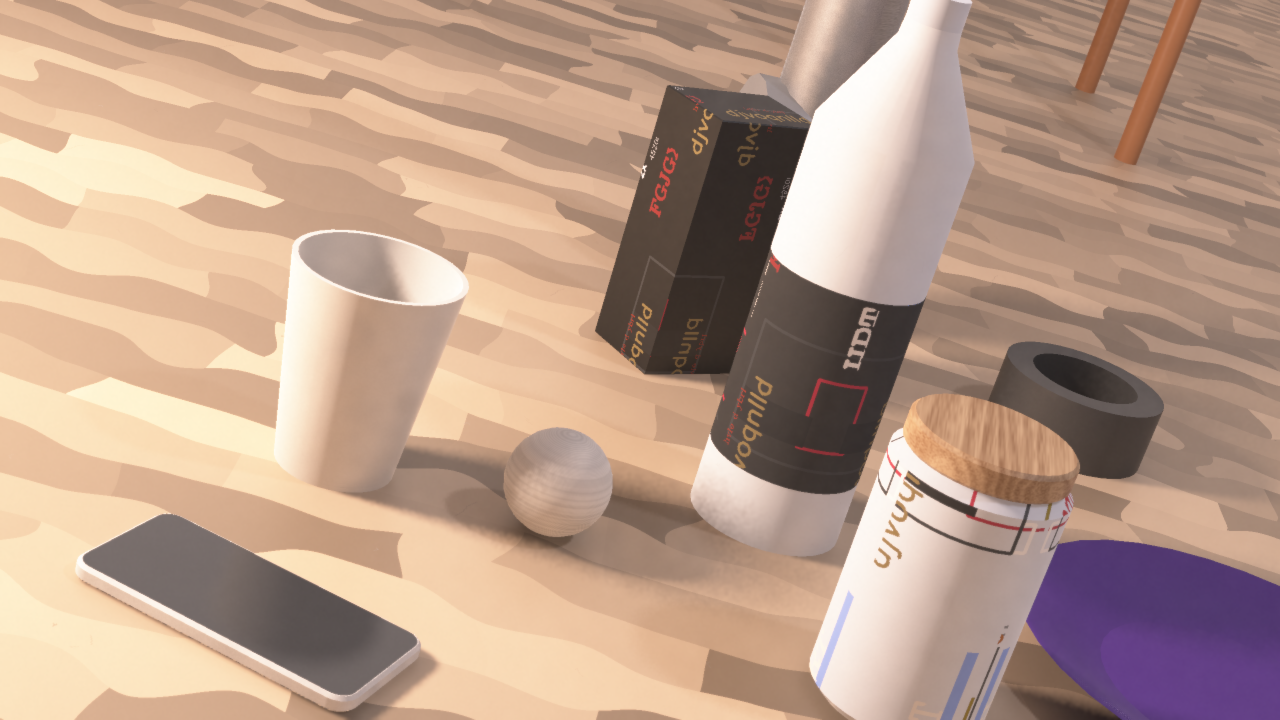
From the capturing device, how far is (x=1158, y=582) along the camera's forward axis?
1099mm

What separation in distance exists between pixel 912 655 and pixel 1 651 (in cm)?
39.9

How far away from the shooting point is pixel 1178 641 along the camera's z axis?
1.06 m

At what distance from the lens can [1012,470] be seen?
82.6 centimetres

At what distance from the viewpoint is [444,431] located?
3.445 feet

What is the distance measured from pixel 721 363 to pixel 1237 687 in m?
0.39

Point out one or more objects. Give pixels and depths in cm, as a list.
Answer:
- box (700, 229): 117.4 cm
- jar (945, 563): 84.0 cm

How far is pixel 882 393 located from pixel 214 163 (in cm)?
57.6

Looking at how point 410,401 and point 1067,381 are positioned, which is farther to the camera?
point 1067,381

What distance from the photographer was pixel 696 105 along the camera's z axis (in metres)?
1.16

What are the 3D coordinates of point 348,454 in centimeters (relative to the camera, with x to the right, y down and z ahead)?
(-14.7, 4.8, 94.2)

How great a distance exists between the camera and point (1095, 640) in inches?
40.43

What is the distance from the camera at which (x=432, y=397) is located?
108.7cm

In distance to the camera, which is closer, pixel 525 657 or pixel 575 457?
pixel 525 657

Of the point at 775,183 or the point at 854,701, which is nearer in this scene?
the point at 854,701

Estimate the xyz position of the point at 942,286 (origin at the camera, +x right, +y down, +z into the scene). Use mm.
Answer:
(254, -62, 1565)

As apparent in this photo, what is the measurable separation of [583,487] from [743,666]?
0.12 m

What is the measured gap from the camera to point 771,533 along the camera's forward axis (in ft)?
3.35
